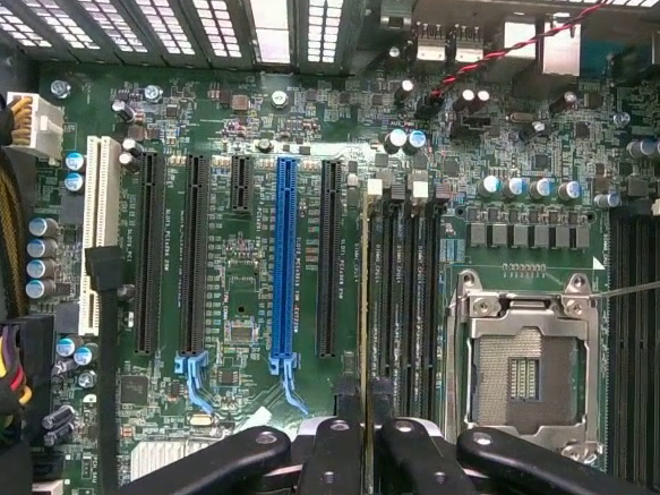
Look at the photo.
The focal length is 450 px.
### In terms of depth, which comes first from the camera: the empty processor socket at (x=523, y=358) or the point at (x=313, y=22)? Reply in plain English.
The point at (x=313, y=22) is closer.

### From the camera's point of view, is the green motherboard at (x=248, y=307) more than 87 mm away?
Yes.

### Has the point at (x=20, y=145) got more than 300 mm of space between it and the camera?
No.

